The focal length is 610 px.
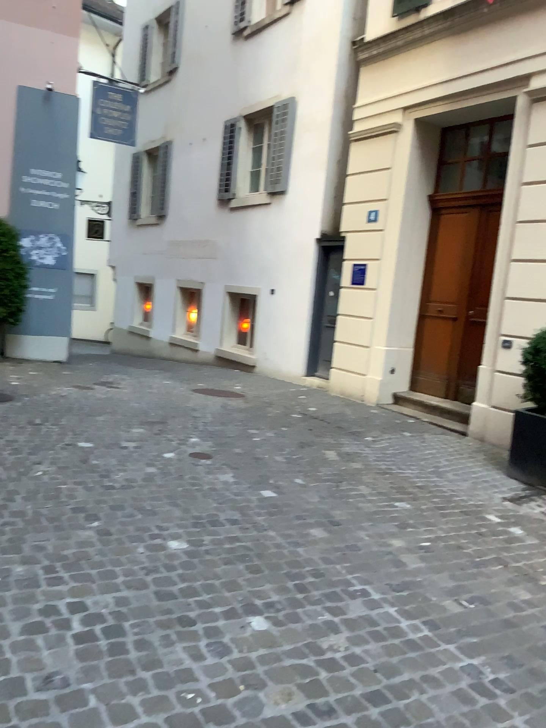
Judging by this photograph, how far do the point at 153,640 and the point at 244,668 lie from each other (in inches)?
13.7

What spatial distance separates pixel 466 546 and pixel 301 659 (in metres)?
1.74

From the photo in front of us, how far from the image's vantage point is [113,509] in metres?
3.29

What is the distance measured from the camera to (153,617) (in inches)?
91.8

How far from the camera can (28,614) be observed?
222cm

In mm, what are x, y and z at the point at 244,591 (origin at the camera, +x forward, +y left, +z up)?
(2658, 120, -1034)

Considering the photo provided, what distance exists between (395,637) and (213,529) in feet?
3.77

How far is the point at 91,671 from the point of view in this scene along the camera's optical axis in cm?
197

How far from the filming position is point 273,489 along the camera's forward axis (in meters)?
4.13

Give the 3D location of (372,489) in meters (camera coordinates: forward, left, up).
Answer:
(4.40, -0.73, -0.97)

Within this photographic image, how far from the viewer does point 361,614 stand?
8.63ft

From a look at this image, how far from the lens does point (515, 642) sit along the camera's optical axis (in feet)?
8.45

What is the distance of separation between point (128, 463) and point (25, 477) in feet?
2.53

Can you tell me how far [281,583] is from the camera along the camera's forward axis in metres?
2.80

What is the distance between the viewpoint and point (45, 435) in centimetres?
443

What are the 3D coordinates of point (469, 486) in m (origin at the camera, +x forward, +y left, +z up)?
(4.75, -1.55, -1.02)
